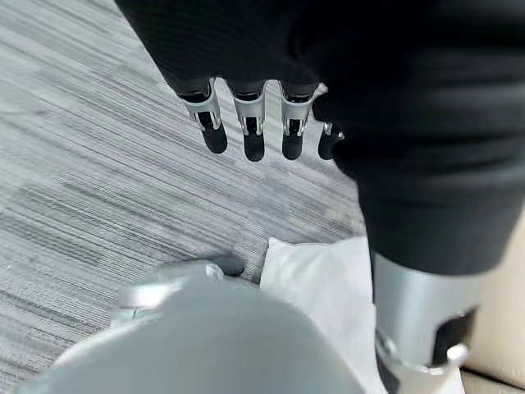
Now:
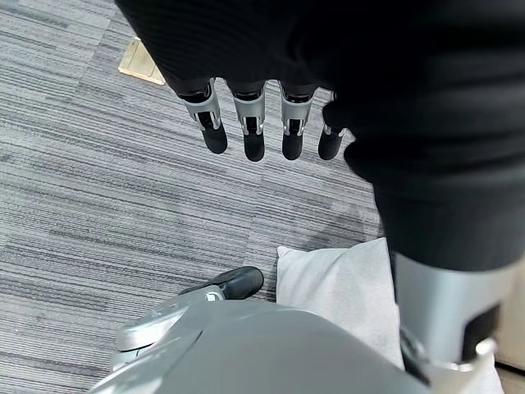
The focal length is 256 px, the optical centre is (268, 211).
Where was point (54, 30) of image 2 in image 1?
[108, 19]
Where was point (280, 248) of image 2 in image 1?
[270, 238]
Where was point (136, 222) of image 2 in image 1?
[143, 191]
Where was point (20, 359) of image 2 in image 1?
[3, 295]
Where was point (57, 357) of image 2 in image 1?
[39, 300]
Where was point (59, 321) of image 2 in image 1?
[50, 266]
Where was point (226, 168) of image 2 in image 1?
[234, 160]
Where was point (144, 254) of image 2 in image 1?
[144, 220]
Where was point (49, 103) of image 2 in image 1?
[90, 76]
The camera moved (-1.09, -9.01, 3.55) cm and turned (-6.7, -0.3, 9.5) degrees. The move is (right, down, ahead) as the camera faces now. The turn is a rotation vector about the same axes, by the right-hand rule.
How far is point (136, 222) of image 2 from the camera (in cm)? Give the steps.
In image 1: (143, 191)
Lens distortion: small
Corrected for the turn = (143, 191) rotated by (6.7, 0.3, -9.5) degrees = (139, 182)
Disparity in y = 182 - 222 = -40 px
Pixels from centre = 182 - 211 = -29 px
Depth = (focal length × move down - pixels from centre × move ahead) / disparity = (256 × (-9.01) - (-29) × 3.55) / (-40) = (-2306.56 - (-102.95)) / (-40) = -2203.61 / (-40) = 55.1 cm
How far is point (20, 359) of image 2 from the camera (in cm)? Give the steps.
In image 1: (3, 295)
Lens distortion: small
Corrected for the turn = (3, 295) rotated by (6.7, 0.3, -9.5) degrees = (30, 303)
Disparity in y = 303 - 359 = -56 px
Pixels from centre = 303 - 211 = 92 px
Depth = (focal length × move down - pixels from centre × move ahead) / disparity = (256 × (-9.01) - 92 × 3.55) / (-56) = (-2306.56 - 326.6) / (-56) = -2633.16 / (-56) = 47.0 cm
